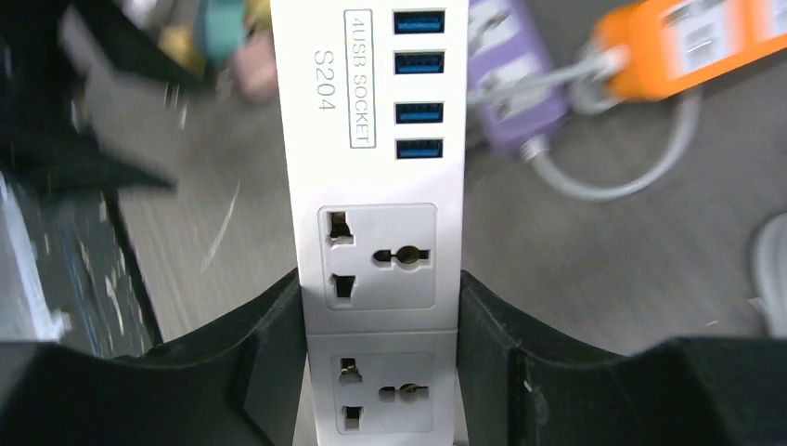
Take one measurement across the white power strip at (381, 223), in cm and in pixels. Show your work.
Physical size ≈ 4.8 cm
Endpoints: (293, 223), (460, 223)
Size in the image = 460 - 293 = 167 px
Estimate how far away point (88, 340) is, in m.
0.388
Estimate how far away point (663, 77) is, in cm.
20.6
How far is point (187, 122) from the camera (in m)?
0.381
